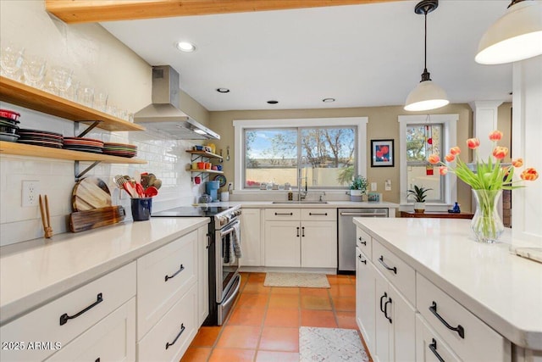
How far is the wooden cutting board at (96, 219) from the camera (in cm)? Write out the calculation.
Opposite edges: (67, 223), (125, 214)
Real size ≈ 38.4 cm
Apparent size = sqrt((125 - 67)^2 + (223 - 214)^2) = 59 px
Focal length ≈ 260 px
Distance from the camera = focal length * real size / apparent size = 260 * 38.4 / 59 = 169.2 cm
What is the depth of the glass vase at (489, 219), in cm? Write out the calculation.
Opposite edges: (487, 190), (487, 243)
Real size ≈ 26.2 cm
Apparent size = 243 - 190 = 53 px
Distance from the camera = focal length * real size / apparent size = 260 * 26.2 / 53 = 128.5 cm
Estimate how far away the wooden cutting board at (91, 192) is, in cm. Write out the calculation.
Opposite edges: (71, 194), (110, 194)
Real size ≈ 25.8 cm
Apparent size = 110 - 71 = 39 px
Distance from the camera = focal length * real size / apparent size = 260 * 25.8 / 39 = 172.0 cm
